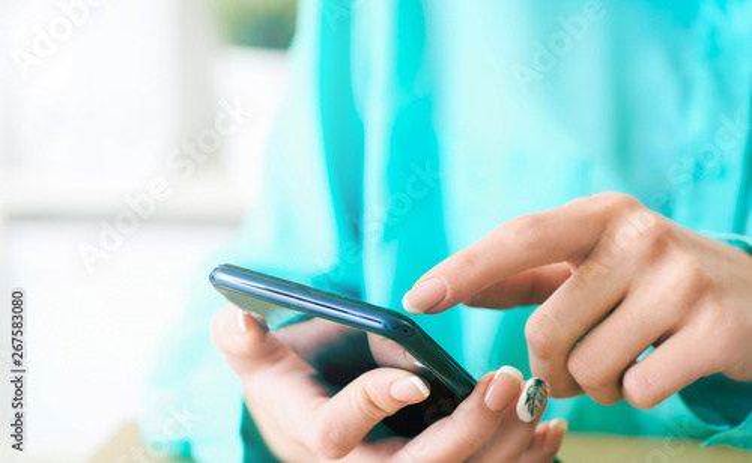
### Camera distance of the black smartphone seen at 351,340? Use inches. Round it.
The black smartphone seen at 351,340 sits about 13 inches away.

